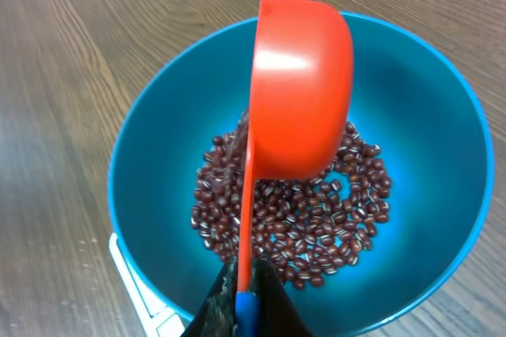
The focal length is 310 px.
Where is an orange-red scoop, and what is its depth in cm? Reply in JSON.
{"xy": [302, 71], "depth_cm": 8.5}
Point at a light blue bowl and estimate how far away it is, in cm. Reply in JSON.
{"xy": [417, 115], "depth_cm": 16.3}
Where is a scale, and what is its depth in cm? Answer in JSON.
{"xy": [162, 323], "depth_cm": 19.3}
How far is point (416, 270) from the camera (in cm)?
12.5
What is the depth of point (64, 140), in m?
0.310
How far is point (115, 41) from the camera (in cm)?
37.6
